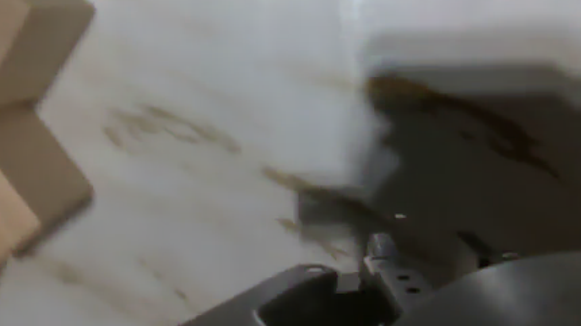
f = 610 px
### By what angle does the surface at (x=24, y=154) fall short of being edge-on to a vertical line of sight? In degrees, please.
~2°

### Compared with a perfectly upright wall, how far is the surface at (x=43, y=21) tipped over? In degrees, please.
~2°

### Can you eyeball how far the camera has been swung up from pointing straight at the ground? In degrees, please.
~17°

